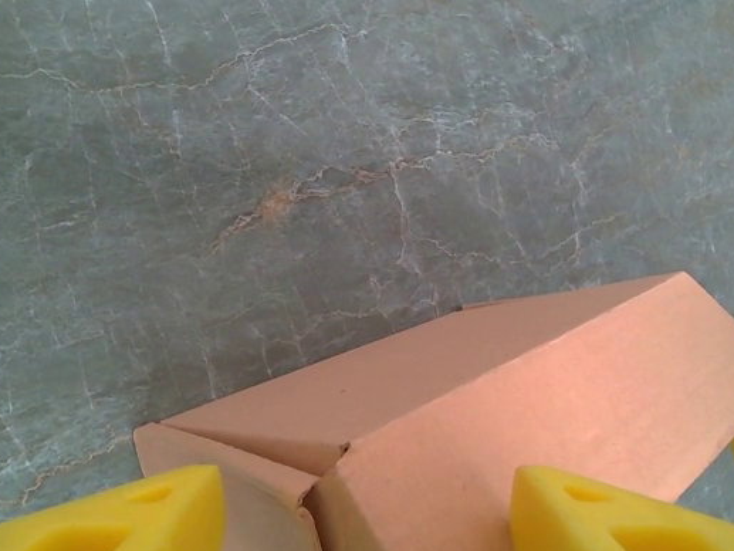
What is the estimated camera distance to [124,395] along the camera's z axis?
6.56 inches

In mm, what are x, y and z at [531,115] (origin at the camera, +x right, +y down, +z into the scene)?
(93, -90, 317)

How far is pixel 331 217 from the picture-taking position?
22.3cm

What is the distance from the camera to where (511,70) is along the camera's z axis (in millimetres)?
312

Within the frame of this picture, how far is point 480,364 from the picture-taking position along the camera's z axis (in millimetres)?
127

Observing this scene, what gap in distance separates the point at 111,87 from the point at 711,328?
7.80 inches

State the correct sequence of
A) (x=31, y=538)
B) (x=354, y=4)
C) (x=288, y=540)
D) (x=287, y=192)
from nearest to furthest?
1. (x=31, y=538)
2. (x=288, y=540)
3. (x=287, y=192)
4. (x=354, y=4)

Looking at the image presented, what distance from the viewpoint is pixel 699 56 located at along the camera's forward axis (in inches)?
19.04

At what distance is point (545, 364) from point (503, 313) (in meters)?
0.083

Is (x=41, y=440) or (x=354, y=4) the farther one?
(x=354, y=4)

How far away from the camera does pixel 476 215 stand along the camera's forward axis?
27.7 cm

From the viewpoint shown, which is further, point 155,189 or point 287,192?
point 287,192

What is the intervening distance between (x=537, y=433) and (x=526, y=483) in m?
0.028

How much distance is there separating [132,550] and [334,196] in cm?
17.4

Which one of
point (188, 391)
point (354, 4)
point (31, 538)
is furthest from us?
point (354, 4)

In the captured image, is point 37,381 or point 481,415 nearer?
point 481,415

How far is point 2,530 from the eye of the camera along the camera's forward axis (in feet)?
0.222

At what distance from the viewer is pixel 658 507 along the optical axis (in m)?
0.074

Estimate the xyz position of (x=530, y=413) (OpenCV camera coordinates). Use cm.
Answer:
(3.3, 2.8, 11.3)

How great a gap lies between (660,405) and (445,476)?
68 mm

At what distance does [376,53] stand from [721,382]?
0.186m

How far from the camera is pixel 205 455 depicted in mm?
122

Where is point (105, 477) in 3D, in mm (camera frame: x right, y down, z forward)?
(-77, 59, 160)
